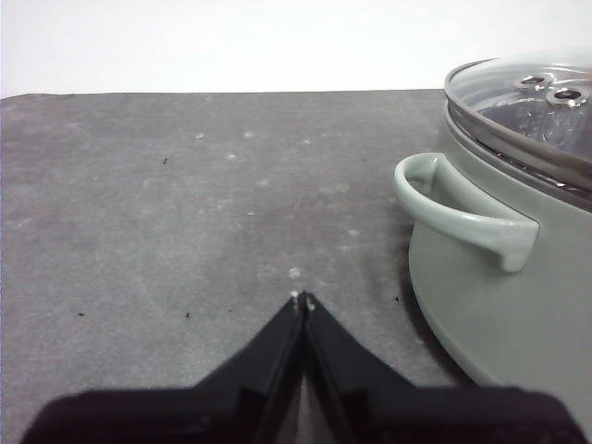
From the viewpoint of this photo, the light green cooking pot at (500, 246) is 6.5 inches away.
